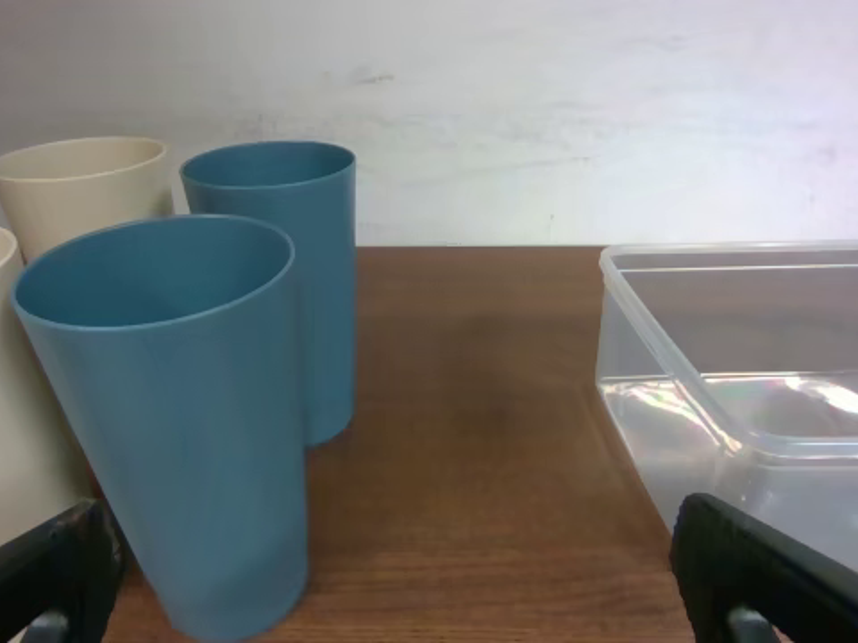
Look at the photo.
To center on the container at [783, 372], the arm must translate right.
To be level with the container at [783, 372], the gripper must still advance 28.6 cm.
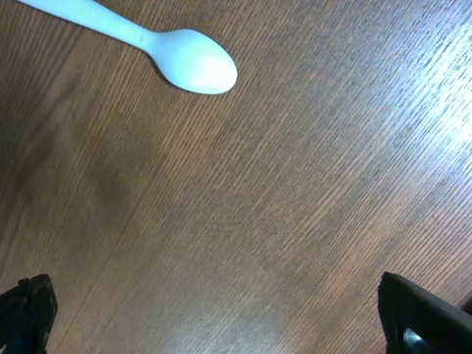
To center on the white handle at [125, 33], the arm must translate left.
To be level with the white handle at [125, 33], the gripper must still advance 14.2 cm.
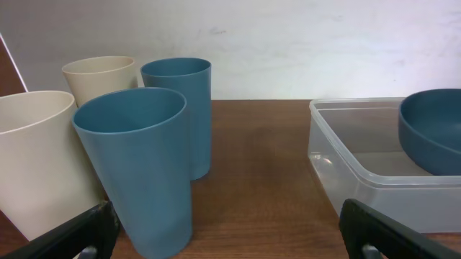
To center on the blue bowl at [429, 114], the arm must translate right.
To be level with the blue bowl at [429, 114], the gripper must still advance 27.4 cm.
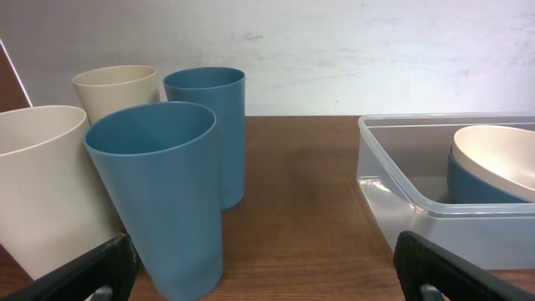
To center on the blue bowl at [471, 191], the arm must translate right.
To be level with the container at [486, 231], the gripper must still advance 10.8 cm.
